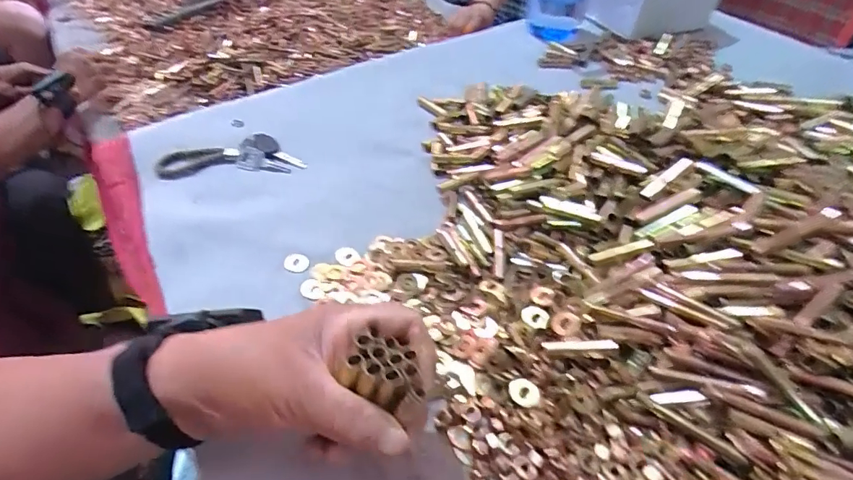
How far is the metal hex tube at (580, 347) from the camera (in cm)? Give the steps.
Edge pixels: (543, 348), (618, 345)
True size ≈ 4.8 cm
Size in pixels = √((618 - 543)² + (348 - 345)²) = 75 px
Focal length ≈ 470 px
Distance = focal length × true size / size in pixels = 470 × 4.8 / 75 = 30.1 cm
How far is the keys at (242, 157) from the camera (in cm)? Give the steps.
Edge pixels: (155, 172), (305, 164)
True size ≈ 15.3 cm
Size in pixels = √((305 - 155)² + (172 - 164)²) = 150 px
Distance = focal length × true size / size in pixels = 470 × 15.3 / 150 = 47.9 cm
